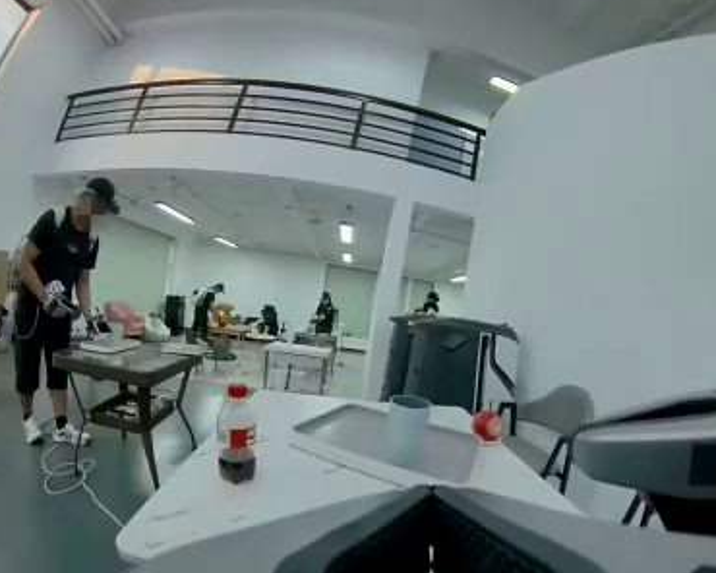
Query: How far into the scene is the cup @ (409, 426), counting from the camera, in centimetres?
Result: approx. 46.9 cm
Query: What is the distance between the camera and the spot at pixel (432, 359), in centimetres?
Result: approx. 165.3 cm
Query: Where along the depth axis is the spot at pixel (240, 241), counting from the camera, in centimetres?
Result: approx. 618.3 cm
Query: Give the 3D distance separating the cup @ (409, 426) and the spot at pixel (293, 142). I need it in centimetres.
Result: approx. 358.3 cm
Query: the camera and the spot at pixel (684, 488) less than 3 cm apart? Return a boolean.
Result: false
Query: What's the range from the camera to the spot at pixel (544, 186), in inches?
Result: approx. 78.1 in
